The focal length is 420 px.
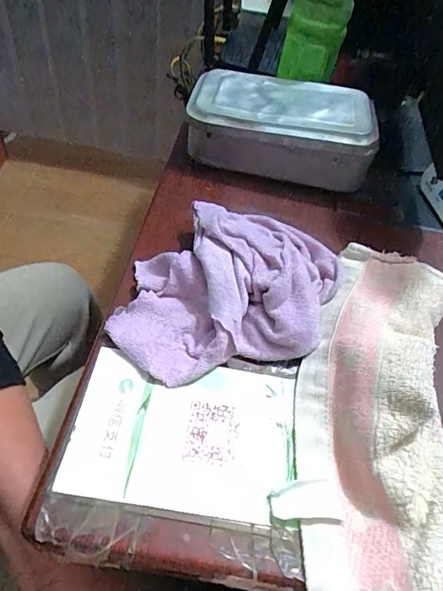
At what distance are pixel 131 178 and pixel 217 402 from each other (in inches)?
49.95

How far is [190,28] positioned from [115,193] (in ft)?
2.777

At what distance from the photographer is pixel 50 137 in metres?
1.432

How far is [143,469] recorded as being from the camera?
265 mm

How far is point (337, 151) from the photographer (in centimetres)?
42.3

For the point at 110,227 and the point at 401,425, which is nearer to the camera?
the point at 401,425

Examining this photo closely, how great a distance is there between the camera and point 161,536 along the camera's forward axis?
0.803 ft

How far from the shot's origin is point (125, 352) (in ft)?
1.010

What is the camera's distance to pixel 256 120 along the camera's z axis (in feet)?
1.404

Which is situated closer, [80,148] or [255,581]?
[255,581]

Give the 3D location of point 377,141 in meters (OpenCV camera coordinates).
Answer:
(0.154, -0.152, 0.417)

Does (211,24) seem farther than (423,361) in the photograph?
Yes

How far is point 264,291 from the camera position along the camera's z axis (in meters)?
0.325

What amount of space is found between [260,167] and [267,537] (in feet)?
1.152

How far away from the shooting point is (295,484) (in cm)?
26.4

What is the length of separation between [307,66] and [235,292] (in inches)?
14.23

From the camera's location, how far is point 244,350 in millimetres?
324

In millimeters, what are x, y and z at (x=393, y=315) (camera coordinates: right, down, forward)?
(131, 15, 322)

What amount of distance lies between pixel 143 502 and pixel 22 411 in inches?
5.27

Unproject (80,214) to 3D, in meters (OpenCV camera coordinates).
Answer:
(-0.480, -0.276, 1.435)

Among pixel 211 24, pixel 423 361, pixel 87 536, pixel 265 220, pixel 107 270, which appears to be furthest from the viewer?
pixel 107 270

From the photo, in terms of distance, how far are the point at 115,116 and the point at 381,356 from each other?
117.6cm

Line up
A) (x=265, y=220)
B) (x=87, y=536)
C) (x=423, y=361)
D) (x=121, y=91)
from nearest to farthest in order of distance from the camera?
(x=87, y=536) < (x=423, y=361) < (x=265, y=220) < (x=121, y=91)
